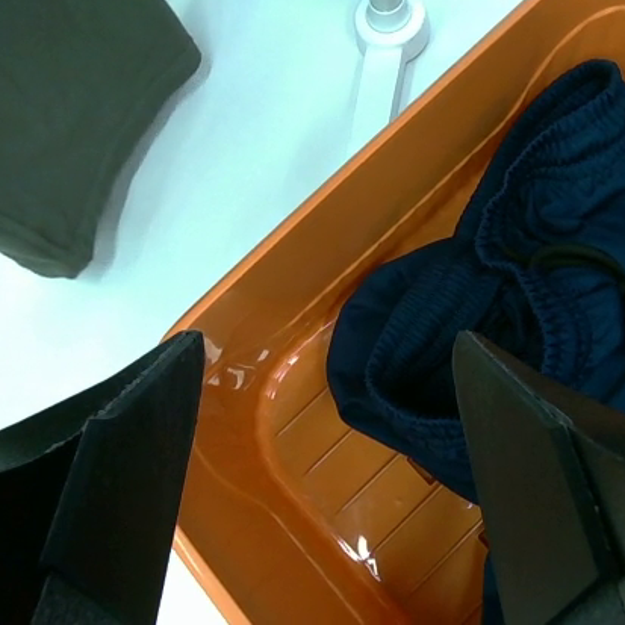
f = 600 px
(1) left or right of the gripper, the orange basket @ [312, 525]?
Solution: I'd say left.
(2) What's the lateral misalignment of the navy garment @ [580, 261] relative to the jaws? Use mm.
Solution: 139mm right, roughly.
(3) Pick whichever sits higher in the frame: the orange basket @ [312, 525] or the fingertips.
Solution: In the frame, the fingertips appear higher than the orange basket @ [312, 525].
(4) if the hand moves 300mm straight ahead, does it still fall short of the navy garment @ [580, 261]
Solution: no
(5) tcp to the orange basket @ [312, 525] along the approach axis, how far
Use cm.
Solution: 3.6cm ahead.
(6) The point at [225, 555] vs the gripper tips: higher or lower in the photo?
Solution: The point at [225, 555] is lower in the photo.
